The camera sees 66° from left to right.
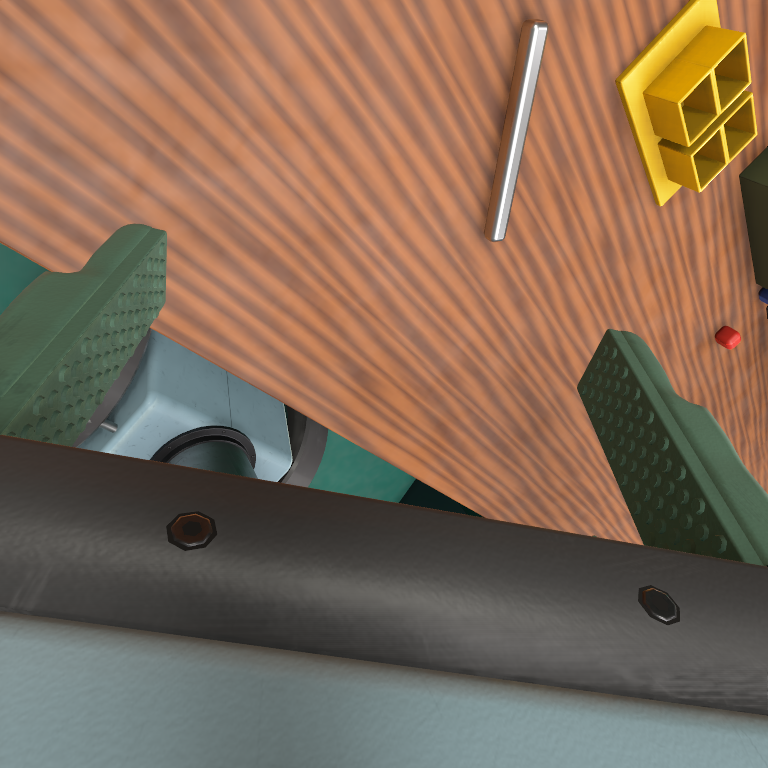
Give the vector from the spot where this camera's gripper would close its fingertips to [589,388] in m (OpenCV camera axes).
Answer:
(0.052, 0.019, 0.003)

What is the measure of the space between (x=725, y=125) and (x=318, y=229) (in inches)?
16.15

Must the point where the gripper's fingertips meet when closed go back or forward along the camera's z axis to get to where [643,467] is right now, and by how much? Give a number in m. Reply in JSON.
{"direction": "back", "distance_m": 0.028}

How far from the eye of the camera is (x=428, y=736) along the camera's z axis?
0.156 ft

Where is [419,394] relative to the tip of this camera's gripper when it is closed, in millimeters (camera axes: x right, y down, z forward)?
(34, 28, 432)

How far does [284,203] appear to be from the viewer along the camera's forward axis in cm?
39.8

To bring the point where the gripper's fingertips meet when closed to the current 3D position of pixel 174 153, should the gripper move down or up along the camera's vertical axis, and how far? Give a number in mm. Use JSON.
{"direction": "up", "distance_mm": 117}

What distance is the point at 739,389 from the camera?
983mm

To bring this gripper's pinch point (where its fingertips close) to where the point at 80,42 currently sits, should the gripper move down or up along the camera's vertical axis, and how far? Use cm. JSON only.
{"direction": "up", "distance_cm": 15.3}

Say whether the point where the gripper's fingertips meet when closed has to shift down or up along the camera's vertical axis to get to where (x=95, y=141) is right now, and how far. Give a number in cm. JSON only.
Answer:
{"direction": "up", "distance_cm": 11.5}

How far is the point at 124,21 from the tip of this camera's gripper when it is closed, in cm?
25.8

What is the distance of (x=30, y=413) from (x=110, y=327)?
30 mm

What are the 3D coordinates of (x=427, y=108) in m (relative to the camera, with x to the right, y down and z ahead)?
(0.030, -0.190, 0.410)

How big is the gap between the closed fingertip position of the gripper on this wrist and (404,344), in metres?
0.38

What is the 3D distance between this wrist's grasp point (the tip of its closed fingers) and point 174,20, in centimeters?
25.8

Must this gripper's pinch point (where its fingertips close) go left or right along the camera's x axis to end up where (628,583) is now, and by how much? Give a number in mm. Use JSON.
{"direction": "right", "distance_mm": 26}

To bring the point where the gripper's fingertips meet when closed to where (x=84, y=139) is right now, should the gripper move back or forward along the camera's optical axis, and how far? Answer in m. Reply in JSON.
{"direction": "forward", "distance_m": 0.169}

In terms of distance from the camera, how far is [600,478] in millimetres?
914

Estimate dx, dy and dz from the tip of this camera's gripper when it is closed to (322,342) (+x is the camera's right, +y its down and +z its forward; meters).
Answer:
(-0.051, -0.016, 0.333)

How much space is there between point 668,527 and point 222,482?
0.09 metres
